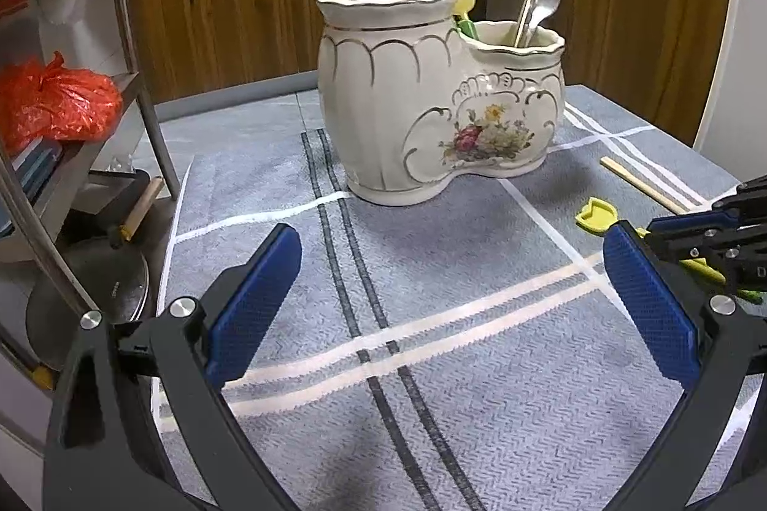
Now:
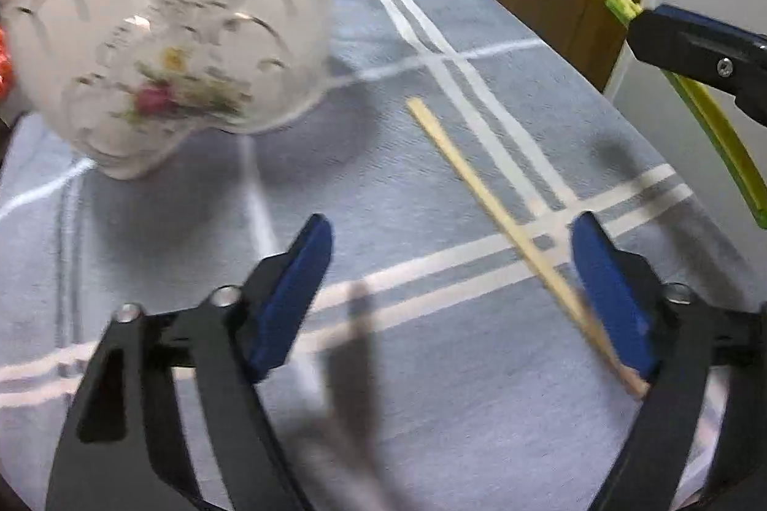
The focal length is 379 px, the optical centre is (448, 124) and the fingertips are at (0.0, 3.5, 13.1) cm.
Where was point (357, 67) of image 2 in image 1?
[559, 142]
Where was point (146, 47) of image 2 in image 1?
[479, 101]
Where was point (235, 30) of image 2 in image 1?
[539, 98]
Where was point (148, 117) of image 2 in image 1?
[454, 153]
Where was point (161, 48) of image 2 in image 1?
[487, 103]
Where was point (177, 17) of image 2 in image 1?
[502, 84]
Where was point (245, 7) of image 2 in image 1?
[544, 85]
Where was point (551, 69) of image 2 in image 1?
[667, 141]
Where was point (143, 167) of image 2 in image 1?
[429, 194]
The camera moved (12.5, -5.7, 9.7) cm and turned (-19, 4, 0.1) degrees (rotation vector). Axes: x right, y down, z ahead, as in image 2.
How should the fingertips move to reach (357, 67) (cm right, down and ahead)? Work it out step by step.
Same point in image 1: (559, 142)
Lens distortion: small
Corrected for the turn = (559, 142) rotated by (19, -4, -0.1) degrees = (534, 14)
Disparity in x = 534 - 357 = 177 px
Pixels from centre = 534 - 448 = 86 px
Depth = (focal length * move right - pixels from centre * move ahead) / disparity = (379 * 12.5 - 86 * 9.7) / 177 = (4737.5 - 834.2) / 177 = 3903.3 / 177 = 22.1 cm
Right of the camera: about -5.5 cm
Down from the camera: about -3.4 cm
From the fingertips = (right, down, depth) - fingertips = (-5.5, -3.4, 22.1) - (0.0, 3.5, 13.1) = (-5.5, -6.9, 9.0) cm
Between the fingers? no
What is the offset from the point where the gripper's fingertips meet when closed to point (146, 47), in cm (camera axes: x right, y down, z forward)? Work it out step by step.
Same point in image 1: (479, 101)
Lens distortion: too large to triangulate
Depth by eye: about 11.5 cm
Right of the camera: about -12.3 cm
Down from the camera: about -3.1 cm
From the fingertips = (right, down, depth) - fingertips = (-12.3, -3.1, 11.5) - (0.0, 3.5, 13.1) = (-12.3, -6.6, -1.6) cm
Between the fingers? no
